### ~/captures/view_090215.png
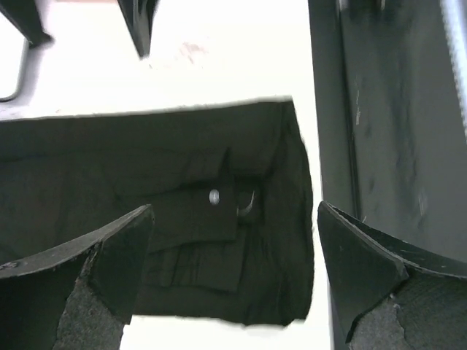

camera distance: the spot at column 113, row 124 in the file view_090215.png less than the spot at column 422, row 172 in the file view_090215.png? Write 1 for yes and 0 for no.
0
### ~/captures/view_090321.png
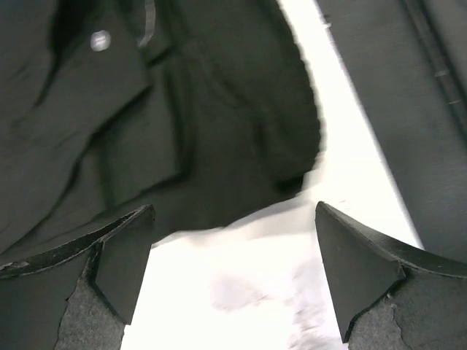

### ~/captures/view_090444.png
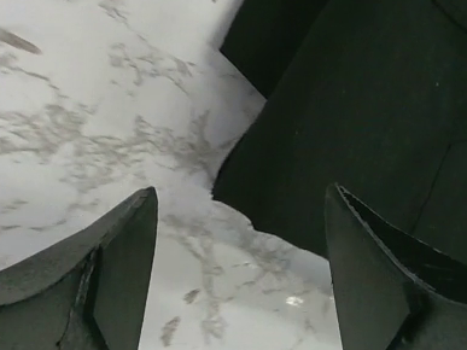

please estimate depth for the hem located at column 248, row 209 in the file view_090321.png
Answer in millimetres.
163 millimeters.
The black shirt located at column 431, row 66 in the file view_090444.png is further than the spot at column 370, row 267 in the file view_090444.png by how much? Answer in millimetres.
111 millimeters.
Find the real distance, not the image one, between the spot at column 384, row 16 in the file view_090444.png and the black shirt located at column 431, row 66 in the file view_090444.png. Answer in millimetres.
35 millimeters.
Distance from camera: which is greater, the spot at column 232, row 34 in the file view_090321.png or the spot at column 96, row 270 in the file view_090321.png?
The spot at column 232, row 34 in the file view_090321.png.
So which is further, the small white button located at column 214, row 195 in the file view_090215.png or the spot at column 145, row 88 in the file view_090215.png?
The spot at column 145, row 88 in the file view_090215.png.
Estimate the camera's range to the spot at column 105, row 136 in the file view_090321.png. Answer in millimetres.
194 millimeters.
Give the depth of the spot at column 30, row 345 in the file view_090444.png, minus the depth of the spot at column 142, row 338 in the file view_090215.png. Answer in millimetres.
-270 millimeters.
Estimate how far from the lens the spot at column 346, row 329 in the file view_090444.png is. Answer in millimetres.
122 millimeters.
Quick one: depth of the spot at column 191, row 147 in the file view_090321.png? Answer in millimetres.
170 millimeters.
